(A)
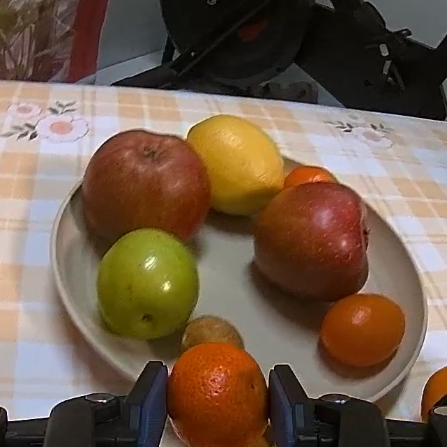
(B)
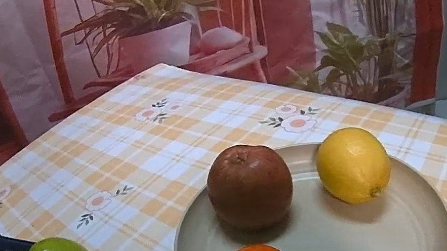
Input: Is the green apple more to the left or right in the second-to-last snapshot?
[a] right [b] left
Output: [b]
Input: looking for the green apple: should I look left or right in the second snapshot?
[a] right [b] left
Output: [b]
